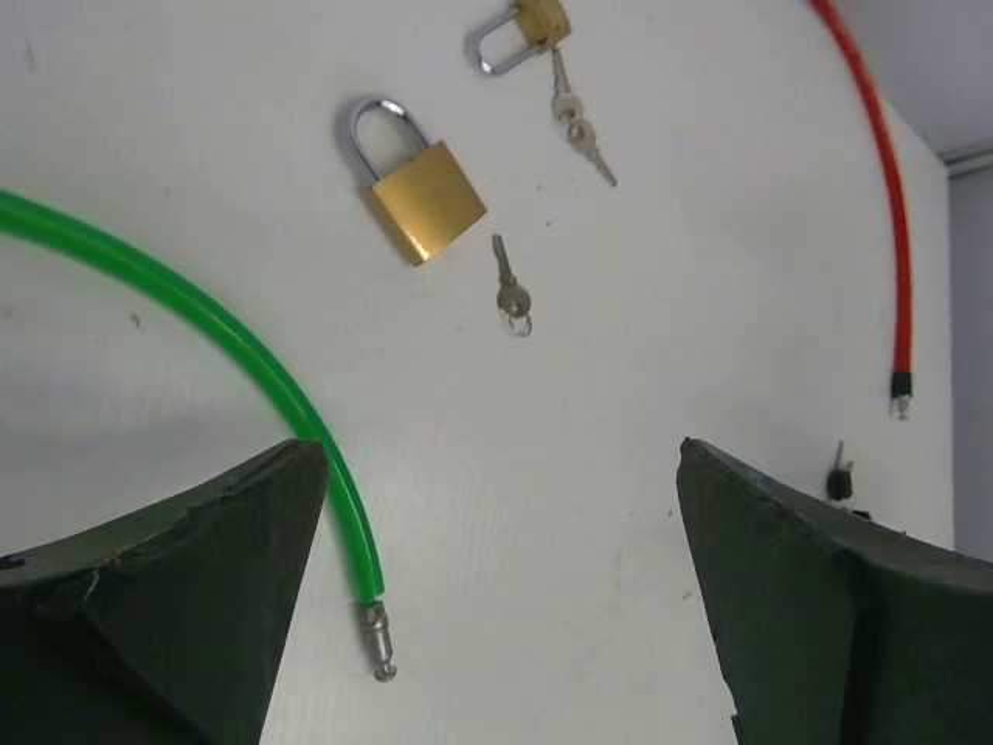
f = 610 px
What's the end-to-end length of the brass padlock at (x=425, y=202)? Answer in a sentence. It measures roughly 7.2 centimetres.
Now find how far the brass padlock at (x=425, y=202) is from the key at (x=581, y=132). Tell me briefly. Roughly 13.4 centimetres in a straight line.
